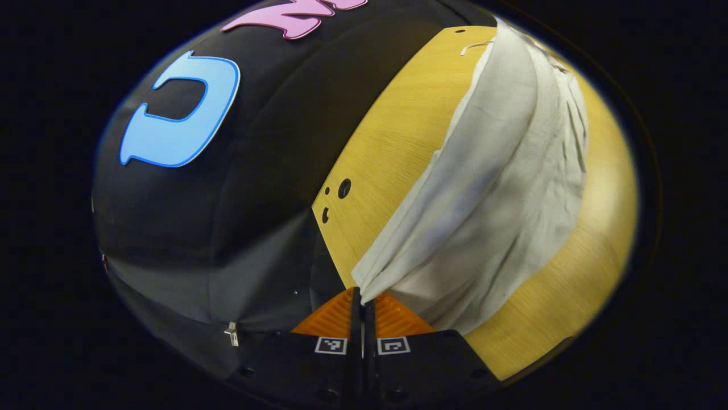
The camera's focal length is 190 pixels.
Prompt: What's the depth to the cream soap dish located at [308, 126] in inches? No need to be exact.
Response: Cream soap dish not visible.

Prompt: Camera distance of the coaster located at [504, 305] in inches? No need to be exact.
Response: Not visible.

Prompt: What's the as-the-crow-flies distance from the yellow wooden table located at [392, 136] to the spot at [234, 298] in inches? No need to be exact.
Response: 26

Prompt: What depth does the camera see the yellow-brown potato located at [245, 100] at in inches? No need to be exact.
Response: Yellow-brown potato not visible.

